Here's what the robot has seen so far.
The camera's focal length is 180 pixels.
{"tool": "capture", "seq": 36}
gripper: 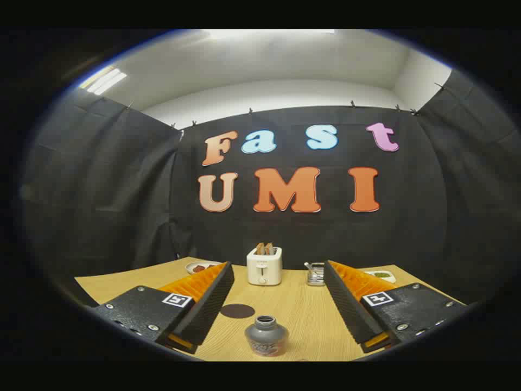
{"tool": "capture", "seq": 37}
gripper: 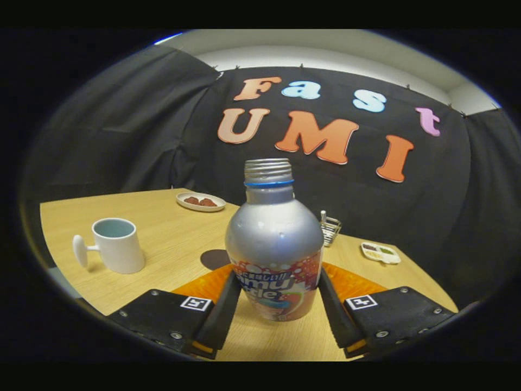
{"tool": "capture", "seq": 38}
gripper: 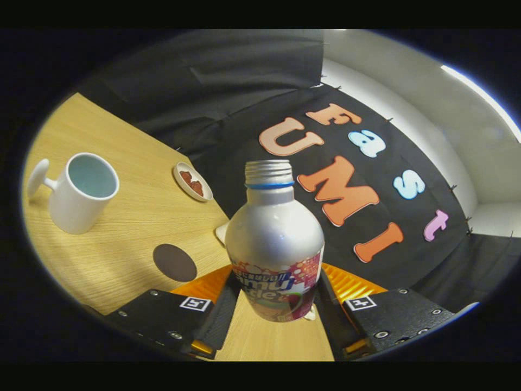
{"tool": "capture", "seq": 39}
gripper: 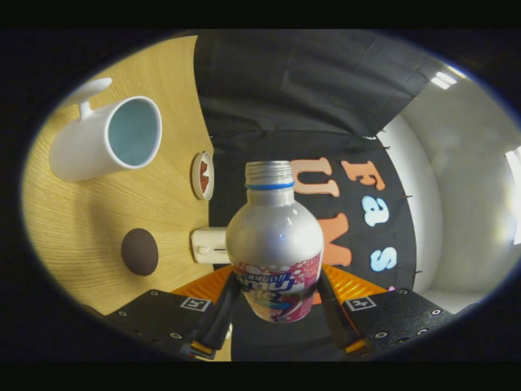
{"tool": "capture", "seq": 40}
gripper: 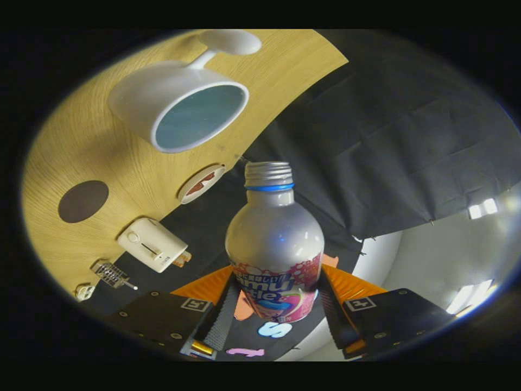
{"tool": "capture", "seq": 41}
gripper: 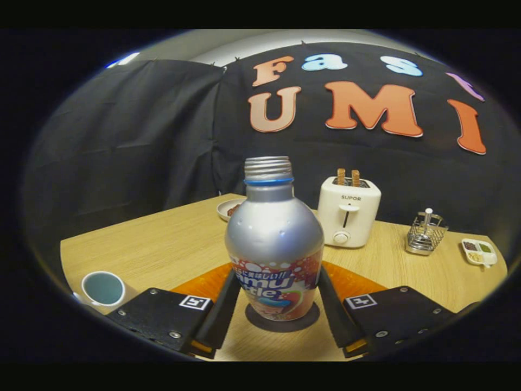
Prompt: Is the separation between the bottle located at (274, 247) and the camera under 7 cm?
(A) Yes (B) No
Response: (B)

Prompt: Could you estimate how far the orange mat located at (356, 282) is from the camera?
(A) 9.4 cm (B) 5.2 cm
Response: (A)

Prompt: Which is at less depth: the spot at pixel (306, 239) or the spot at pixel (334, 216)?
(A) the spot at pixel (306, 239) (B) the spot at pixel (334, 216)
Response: (A)

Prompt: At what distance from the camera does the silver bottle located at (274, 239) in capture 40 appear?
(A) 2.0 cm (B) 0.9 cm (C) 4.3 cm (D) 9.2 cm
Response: (D)

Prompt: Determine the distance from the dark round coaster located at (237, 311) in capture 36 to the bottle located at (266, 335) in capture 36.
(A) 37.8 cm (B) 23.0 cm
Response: (B)

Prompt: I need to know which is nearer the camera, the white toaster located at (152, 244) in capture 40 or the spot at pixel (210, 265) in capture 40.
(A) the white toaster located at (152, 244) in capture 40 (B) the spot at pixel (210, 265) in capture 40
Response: (A)

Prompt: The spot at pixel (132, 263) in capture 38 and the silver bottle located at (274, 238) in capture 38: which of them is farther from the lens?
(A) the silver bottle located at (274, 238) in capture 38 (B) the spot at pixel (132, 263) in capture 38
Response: (B)

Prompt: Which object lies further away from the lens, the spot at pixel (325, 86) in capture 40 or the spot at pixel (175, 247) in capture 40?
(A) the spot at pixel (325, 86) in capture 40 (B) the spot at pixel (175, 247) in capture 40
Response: (A)

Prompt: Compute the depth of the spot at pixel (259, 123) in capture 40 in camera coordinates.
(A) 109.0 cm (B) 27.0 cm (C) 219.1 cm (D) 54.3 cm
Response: (D)

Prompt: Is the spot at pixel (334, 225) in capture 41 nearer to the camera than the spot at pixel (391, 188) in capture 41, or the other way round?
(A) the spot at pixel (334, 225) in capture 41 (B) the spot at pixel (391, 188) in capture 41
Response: (A)

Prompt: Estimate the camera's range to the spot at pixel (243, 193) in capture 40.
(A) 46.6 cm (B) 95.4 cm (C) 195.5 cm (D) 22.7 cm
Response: (B)

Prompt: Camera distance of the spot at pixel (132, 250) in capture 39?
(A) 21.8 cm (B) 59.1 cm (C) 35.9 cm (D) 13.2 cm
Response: (A)

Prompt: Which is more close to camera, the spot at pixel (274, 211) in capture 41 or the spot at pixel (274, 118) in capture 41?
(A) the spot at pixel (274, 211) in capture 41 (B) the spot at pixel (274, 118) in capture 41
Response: (A)

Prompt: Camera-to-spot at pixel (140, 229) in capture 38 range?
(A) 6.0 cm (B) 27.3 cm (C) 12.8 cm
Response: (B)

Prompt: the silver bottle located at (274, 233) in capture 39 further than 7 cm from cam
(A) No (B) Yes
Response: (B)

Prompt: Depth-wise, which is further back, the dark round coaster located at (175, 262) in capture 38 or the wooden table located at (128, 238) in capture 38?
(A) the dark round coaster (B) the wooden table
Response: (A)

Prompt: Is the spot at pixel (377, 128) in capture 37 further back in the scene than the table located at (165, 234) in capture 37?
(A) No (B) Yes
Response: (B)

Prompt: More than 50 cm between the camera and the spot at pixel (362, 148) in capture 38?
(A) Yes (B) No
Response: (A)

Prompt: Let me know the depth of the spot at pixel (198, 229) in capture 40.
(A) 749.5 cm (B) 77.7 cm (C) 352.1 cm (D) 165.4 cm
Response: (B)

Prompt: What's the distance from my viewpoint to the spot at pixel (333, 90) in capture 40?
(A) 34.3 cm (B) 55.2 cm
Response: (B)

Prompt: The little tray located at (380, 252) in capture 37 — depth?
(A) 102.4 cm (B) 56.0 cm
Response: (B)

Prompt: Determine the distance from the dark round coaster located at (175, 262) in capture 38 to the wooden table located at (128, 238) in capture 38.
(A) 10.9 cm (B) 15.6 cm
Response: (A)

